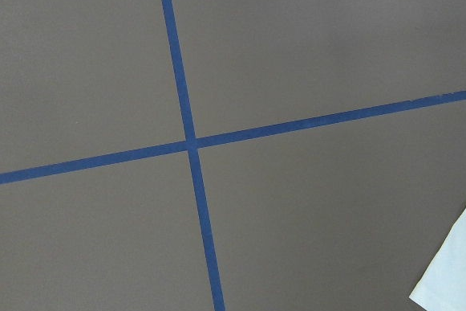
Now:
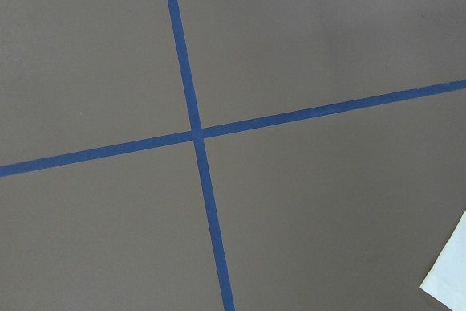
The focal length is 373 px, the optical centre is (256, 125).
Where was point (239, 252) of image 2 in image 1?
[231, 261]
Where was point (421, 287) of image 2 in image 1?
[410, 297]
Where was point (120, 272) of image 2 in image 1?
[114, 280]
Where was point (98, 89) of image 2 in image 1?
[94, 99]
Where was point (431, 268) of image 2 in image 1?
[420, 279]
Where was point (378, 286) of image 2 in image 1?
[368, 296]
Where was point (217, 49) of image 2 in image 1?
[212, 60]
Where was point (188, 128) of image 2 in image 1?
[183, 138]
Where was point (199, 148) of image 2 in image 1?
[193, 158]
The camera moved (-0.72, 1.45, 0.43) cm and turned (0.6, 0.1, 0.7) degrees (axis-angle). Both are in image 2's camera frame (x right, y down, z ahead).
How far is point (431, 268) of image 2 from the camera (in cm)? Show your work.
In image 1: (420, 279)
Lens distortion: small
Corrected for the turn = (420, 279) rotated by (-0.6, -0.1, -0.7) degrees = (422, 281)
Parallax in y = 281 - 268 = 13 px
Pixels from centre = 281 - 125 = 156 px
Depth = (focal length * move down - pixels from centre * move ahead) / parallax = (373 * 1.45 - 156 * 0.43) / 13 = (540.85 - 67.08) / 13 = 473.77 / 13 = 36.4 cm
